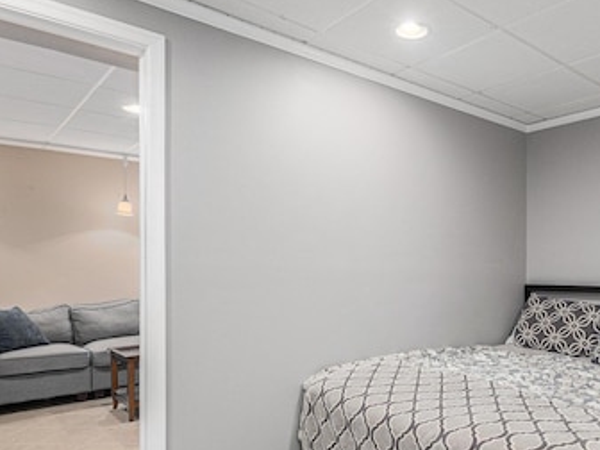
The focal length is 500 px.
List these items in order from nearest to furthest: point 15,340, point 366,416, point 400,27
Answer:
point 366,416
point 400,27
point 15,340

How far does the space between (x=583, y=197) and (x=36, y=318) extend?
5237 mm

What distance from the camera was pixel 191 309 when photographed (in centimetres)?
253

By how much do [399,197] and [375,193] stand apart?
21cm

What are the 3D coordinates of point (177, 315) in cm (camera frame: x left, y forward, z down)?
(55, 248, 44)

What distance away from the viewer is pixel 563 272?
12.4ft

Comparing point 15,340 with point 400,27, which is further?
point 15,340

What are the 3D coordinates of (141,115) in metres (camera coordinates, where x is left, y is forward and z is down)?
(0.68, 2.51, -0.49)

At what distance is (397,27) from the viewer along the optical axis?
2.66 metres

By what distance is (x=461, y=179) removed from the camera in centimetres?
368

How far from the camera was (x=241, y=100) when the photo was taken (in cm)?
276

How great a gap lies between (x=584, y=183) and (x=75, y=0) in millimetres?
3483

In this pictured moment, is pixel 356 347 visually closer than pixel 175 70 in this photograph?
No

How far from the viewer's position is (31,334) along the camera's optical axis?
5054 millimetres

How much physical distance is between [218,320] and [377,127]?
5.21 feet

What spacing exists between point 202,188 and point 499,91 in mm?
2192

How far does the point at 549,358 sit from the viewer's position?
3.03 metres

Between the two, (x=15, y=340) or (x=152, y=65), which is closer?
(x=152, y=65)

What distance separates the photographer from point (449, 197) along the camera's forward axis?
359cm

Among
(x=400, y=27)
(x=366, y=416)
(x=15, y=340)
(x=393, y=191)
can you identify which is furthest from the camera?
(x=15, y=340)

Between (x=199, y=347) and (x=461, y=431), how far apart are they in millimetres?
1331

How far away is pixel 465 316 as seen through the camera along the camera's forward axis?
3618mm

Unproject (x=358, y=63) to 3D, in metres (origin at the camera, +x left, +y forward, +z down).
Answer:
(-0.39, 3.16, -0.99)
